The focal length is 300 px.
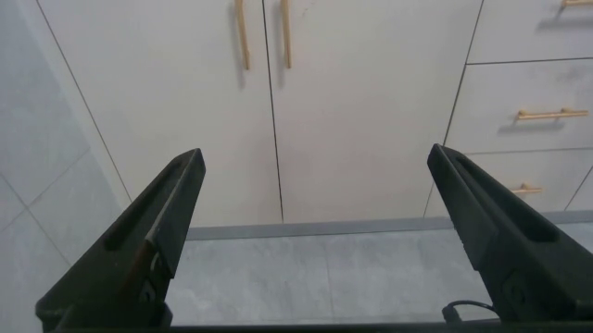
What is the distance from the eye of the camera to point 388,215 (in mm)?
868

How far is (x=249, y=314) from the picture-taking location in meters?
0.766

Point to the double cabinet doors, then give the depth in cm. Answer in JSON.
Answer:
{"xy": [269, 101], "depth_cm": 64.9}

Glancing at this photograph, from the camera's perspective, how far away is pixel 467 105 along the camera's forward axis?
0.669 meters

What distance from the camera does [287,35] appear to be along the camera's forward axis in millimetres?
559

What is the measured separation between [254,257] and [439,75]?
69.6 centimetres

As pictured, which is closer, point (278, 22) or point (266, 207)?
point (278, 22)

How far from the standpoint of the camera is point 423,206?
849mm

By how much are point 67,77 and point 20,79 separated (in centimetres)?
8.1

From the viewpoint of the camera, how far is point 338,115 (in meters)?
0.672

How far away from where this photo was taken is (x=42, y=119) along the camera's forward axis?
575 mm

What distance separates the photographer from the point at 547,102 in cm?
67.7

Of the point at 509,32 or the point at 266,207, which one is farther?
the point at 266,207

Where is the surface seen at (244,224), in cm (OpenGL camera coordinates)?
(-15.0, -15.8, -87.1)

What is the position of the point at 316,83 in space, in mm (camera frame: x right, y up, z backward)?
(43, 180, -627)

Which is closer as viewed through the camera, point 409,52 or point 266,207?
point 409,52

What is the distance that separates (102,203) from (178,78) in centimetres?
38.4

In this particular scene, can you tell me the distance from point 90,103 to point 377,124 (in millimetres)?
635
